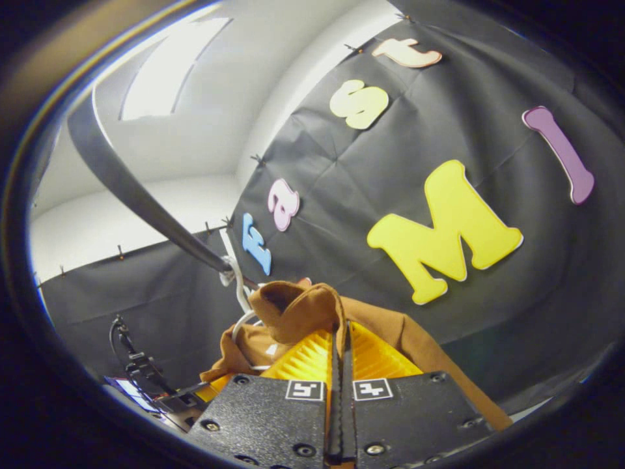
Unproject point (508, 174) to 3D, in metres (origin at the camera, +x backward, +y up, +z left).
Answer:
(-0.312, 0.172, -0.458)

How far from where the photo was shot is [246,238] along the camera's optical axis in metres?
1.20

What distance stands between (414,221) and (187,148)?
2.47 meters

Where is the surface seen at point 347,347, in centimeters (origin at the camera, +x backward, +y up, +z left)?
(-9.7, -6.9, -1.7)

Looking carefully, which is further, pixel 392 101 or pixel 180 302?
pixel 180 302

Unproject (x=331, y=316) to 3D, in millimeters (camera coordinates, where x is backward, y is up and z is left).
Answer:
(-130, -62, -11)

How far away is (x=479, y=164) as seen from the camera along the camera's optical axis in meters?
0.37

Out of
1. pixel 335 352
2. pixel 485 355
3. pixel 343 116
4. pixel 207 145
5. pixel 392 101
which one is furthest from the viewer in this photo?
pixel 207 145

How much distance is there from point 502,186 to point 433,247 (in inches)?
10.48

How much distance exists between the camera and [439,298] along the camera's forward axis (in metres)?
0.48

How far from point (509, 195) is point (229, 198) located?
2.46m

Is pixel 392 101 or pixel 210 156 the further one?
pixel 210 156

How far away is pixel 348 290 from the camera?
72.9 cm

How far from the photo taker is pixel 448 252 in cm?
45.8

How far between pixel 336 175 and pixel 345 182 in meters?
0.06

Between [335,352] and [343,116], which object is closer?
[335,352]

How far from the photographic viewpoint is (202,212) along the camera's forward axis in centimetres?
203.3

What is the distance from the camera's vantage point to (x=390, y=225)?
1.928ft

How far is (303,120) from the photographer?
2.822 feet

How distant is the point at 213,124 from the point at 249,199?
1488 mm

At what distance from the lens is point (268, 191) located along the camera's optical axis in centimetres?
104.2

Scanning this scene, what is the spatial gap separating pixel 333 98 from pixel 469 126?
0.58 m

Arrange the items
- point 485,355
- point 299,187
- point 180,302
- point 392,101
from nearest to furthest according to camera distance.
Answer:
point 485,355 < point 392,101 < point 299,187 < point 180,302
